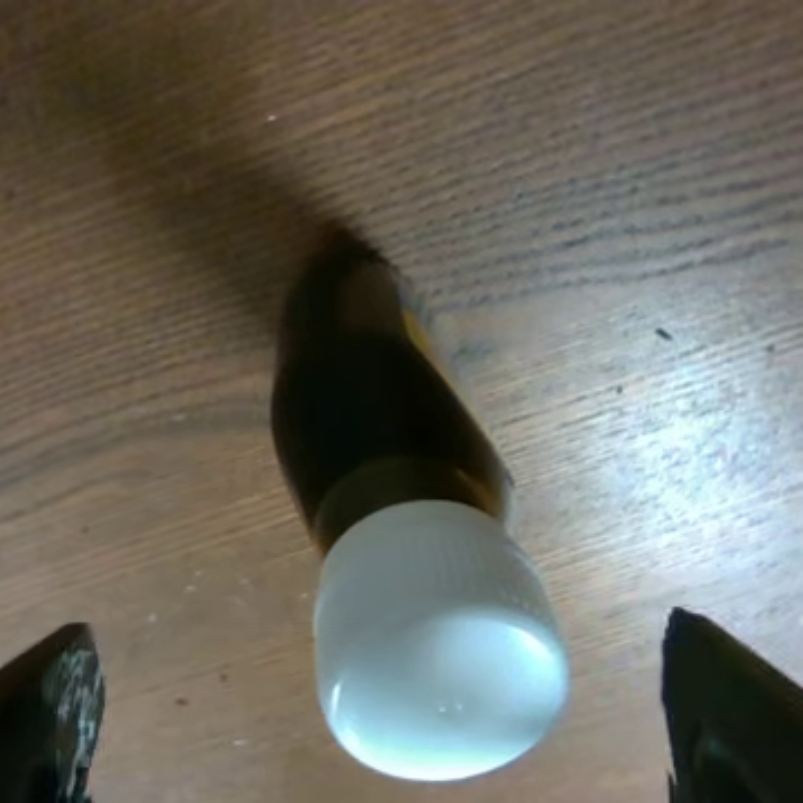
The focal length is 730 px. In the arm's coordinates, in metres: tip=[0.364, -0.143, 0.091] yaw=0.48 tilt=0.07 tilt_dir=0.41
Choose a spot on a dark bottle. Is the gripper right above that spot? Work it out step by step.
Dark bottle: at (440, 661)
Where the gripper would land: (351, 664)
Gap right in the image ~ 0.009 m
Gap up in the image ~ 0.011 m
Image right, in the arm's axes = (cos(yaw), sin(yaw)) = (cos(0.48), sin(0.48)) = (0.887, 0.462)
Image up, in the arm's axes = (-sin(yaw), cos(yaw)) = (-0.462, 0.887)
Move = gap right * image right + gap up * image up = 0.009 * (0.887, 0.462) + 0.011 * (-0.462, 0.887) = (0.003, 0.014) m
Target = tip + move = (0.364, -0.143) + (0.003, 0.014) = (0.367, -0.129) m
Distance to move = sqrt(0.003**2 + 0.014**2) = 0.014 m
Lined up (within 0.02 m)? 0.014 < 0.02, so yes
